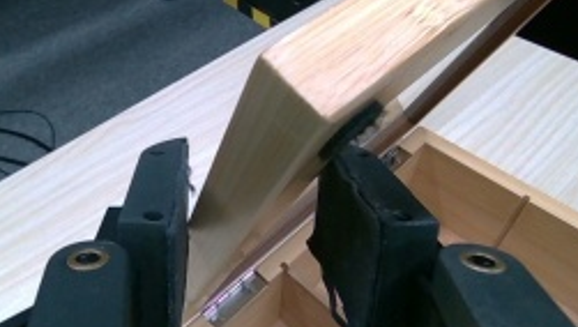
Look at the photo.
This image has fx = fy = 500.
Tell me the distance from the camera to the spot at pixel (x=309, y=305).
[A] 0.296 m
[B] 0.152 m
A
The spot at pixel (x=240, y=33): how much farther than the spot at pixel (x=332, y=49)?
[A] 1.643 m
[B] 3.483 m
A
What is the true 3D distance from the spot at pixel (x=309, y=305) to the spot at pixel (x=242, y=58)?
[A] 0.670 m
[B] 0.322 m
B
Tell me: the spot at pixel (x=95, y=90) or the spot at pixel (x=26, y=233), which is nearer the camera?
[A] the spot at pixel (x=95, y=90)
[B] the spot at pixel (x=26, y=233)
B
